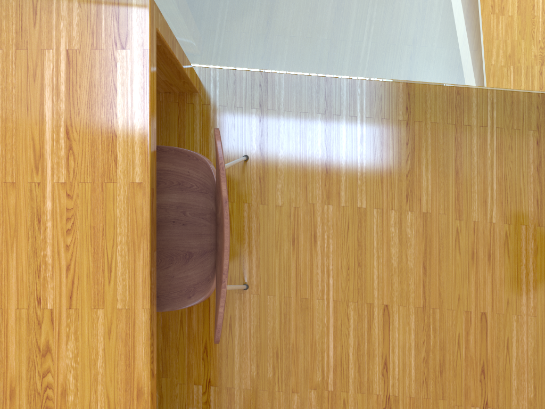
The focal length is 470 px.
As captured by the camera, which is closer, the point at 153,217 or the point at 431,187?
the point at 153,217

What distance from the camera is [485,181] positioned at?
4.93 feet

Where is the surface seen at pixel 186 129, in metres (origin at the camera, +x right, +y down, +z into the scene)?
(-0.27, -0.24, 1.50)

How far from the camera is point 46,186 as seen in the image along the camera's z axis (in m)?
0.90

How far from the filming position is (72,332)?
0.90m

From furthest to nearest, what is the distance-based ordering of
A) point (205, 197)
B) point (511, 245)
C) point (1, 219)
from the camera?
point (511, 245), point (205, 197), point (1, 219)

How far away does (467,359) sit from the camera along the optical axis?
1504 millimetres

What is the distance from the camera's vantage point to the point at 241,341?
1504 mm

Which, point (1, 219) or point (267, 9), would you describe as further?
point (267, 9)

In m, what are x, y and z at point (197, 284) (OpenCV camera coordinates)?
(-0.18, 0.19, 1.12)

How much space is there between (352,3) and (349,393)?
3.78 ft

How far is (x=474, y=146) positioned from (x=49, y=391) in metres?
1.34

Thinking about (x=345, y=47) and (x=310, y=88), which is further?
(x=310, y=88)

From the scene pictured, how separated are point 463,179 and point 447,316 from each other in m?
0.44

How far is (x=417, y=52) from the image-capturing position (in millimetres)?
1220

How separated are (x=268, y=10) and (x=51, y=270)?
697 millimetres

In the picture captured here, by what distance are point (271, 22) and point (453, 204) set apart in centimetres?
82

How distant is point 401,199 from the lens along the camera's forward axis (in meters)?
1.50

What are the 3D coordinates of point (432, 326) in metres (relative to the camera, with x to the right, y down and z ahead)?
(0.51, 0.39, 1.50)

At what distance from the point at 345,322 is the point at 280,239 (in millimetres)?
337

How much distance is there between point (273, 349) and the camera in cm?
150

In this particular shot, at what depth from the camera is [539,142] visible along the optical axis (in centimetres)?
150

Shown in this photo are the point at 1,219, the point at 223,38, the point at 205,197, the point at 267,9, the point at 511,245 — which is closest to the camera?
the point at 1,219
